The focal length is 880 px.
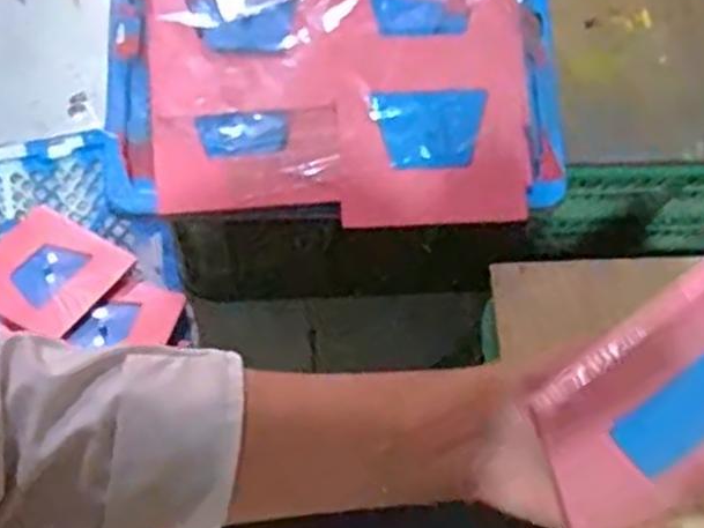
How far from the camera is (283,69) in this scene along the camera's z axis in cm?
69.5

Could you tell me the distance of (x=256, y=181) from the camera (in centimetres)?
67.4

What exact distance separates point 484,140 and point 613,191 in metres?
0.174

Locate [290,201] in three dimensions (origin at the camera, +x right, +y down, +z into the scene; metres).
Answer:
(-0.047, -0.045, 0.679)

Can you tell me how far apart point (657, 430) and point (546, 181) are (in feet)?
1.277

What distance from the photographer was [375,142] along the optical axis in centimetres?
67.9

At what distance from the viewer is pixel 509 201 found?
69.0 centimetres

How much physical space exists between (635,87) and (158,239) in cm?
52.4

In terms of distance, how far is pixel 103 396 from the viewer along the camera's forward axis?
0.346 meters

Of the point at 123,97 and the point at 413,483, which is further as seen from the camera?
the point at 123,97

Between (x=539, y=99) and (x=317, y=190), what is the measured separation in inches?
7.52

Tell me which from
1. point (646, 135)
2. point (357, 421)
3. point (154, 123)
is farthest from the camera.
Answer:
point (646, 135)

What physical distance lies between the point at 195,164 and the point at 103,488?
14.90 inches

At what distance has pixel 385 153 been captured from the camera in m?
0.677

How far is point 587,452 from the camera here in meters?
0.326

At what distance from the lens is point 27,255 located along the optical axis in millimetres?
990

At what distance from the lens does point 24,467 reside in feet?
1.080

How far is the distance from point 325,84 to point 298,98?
22 millimetres

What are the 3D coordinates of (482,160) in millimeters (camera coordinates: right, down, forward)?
(98, -76, 688)

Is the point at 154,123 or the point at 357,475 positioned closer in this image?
the point at 357,475

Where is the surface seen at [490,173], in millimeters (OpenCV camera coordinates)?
(104, -66, 688)

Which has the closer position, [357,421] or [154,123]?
[357,421]

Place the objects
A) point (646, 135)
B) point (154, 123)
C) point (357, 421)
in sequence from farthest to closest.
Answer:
1. point (646, 135)
2. point (154, 123)
3. point (357, 421)
